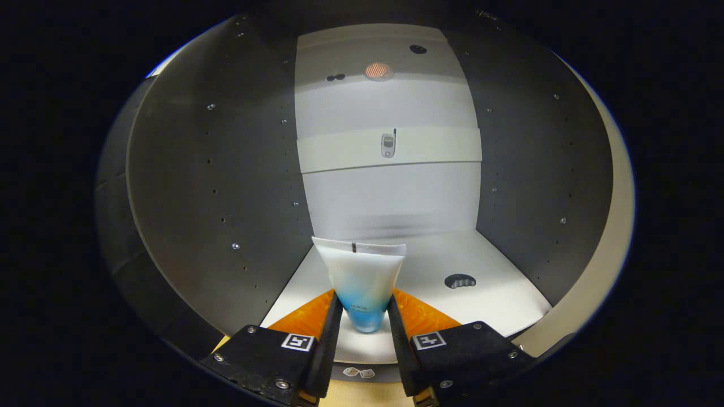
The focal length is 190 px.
**Looking at this photo, what's the depth of the surface at <517, 249>? A rough figure will do. Use a full sentence.**
The camera is separated from the surface at <517, 249> by 0.20 metres.

**How far into the scene is the surface at <361, 142>, counting from the camera? A rough figure will do. Use a full sentence.**
The camera depth at the surface at <361, 142> is 0.31 metres.

**What's the distance from my viewpoint to the surface at <419, 237>? A rough figure will do. Use a full sentence.**
Seen from the camera, the surface at <419, 237> lies at a depth of 0.35 metres.

**Compared with the surface at <351, 223>, is the surface at <422, 259> closer to the camera? True or false?**
true

**How far away does the surface at <368, 276> sit from the point where this was shot? A rough figure will do. Use a full sentence.**
The image puts the surface at <368, 276> at a depth of 0.10 metres.

**Range to the surface at <234, 238>? A rough figure will do. Use a full sentence.**
The distance between the lens and the surface at <234, 238> is 0.15 metres.

**For the log: distance between the surface at <234, 238> and the surface at <351, 223>? A rough figure will do. Use a full sentence.**
The actual distance between the surface at <234, 238> and the surface at <351, 223> is close to 0.23 metres.

